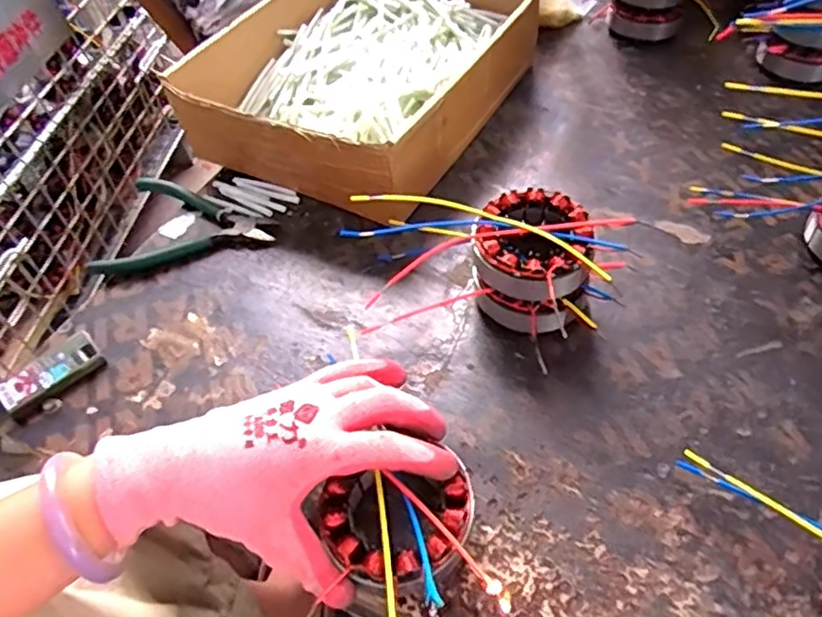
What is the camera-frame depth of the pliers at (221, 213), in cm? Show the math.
Edges: (88, 266), (275, 223)
True size parallel to the image plane ~ 16.7 cm
Apparent size = sqrt((275 - 88)**2 + (266 - 223)**2) = 192 px
Focal length ~ 630 px
Depth = focal length * true size / apparent size = 630 * 16.7 / 192 = 54.8 cm
